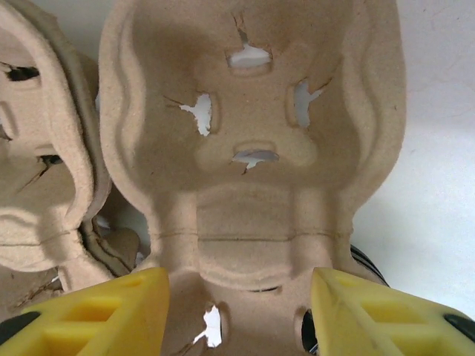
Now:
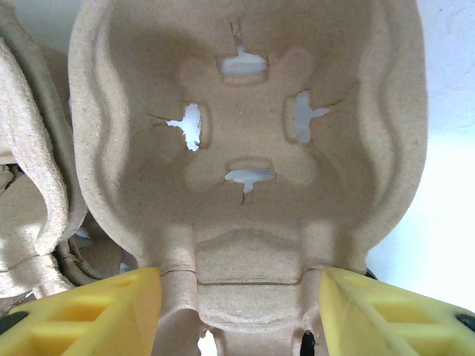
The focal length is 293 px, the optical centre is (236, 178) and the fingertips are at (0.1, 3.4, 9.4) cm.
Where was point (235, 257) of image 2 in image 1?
[231, 214]
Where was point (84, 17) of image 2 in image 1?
[113, 14]
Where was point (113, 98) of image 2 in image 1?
[133, 79]
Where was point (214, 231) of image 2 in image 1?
[213, 192]
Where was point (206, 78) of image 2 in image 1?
[217, 71]
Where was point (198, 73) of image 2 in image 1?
[210, 67]
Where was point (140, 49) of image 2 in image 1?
[159, 43]
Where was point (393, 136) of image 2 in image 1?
[374, 103]
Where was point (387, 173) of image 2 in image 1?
[370, 137]
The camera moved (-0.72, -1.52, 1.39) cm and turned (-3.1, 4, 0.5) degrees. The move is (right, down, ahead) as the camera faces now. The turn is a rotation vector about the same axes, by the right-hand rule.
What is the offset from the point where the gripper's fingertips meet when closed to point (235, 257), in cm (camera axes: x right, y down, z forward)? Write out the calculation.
In image 1: (231, 214)
Lens distortion: small
Without the rotation = (231, 214) rotated by (3.1, -4, -0.5) degrees = (211, 198)
Shift in y = 198 − 257 = -59 px
Pixels from centre = 198 − 178 = 20 px
Depth = (focal length × move down − pixels from centre × move ahead) ÷ shift = (293 × (-1.52) − 20 × 1.39) ÷ (-59) = (-445.36 − 27.8) ÷ (-59) = -473.16 ÷ (-59) = 8.0 cm
Right of the camera = (x − centre x) × depth ÷ focal length = (235 − 236) × 8.0 ÷ 293 = 0.0 cm
Down from the camera = (y − centre y) × depth ÷ focal length = (257 − 178) × 8.0 ÷ 293 = 2.2 cm
Offset = (right, down, depth) − fingertips = (0.0, 2.2, 8.0) − (0.1, 3.4, 9.4) = (-0.1, -1.2, -1.4) cm
Would closing now pinch that exact spot? maybe
